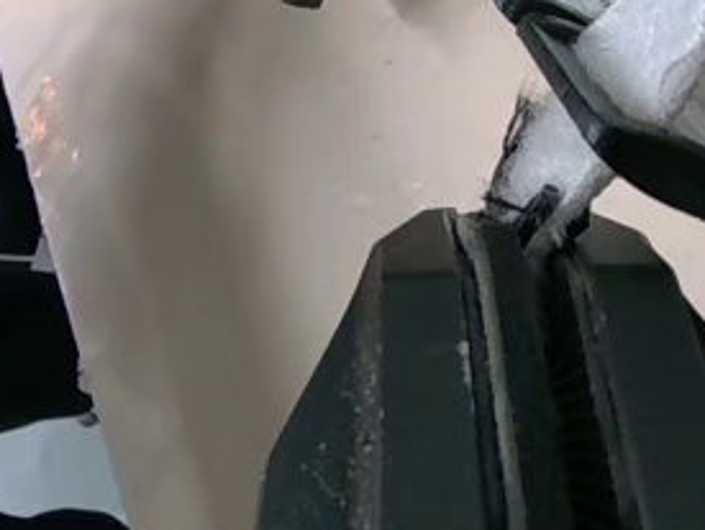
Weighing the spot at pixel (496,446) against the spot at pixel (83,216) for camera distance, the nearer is the spot at pixel (496,446).
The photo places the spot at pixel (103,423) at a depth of twenty-eight centimetres.
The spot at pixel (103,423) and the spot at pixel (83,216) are seven centimetres apart.
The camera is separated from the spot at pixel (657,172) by seven centimetres.
